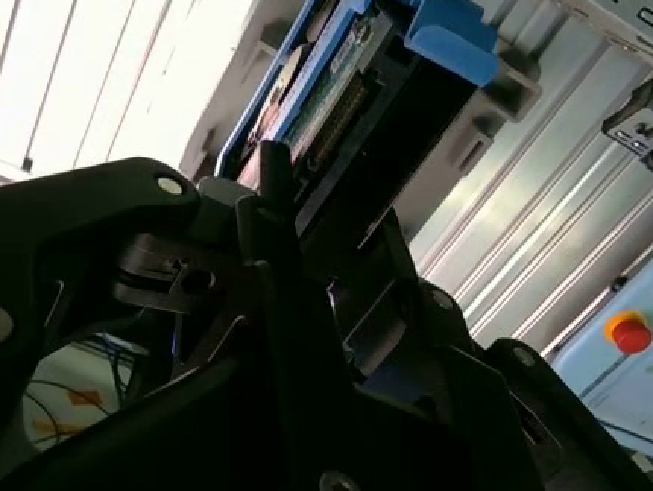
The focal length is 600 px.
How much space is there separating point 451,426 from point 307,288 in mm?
31

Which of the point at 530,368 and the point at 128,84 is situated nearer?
the point at 530,368

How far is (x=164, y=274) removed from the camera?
106 millimetres

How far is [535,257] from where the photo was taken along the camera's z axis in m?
0.55

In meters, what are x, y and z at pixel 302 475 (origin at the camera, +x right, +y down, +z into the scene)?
(-0.003, 0.026, 0.068)

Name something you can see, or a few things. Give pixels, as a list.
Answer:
- disk [330,88]

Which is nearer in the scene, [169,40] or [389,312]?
[389,312]

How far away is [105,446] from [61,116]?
1.545ft

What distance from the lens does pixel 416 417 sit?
0.300 ft

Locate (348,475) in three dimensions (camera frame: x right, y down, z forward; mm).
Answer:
(3, 27, 71)

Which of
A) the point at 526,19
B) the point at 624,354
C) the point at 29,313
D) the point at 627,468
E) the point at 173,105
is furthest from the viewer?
the point at 624,354

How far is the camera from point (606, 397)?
1.959 ft

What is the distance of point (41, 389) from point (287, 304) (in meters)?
1.69

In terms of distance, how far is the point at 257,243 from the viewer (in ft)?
0.34

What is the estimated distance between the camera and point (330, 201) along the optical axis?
136mm

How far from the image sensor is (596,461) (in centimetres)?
10.4

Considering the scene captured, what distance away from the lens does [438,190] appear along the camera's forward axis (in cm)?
50.7
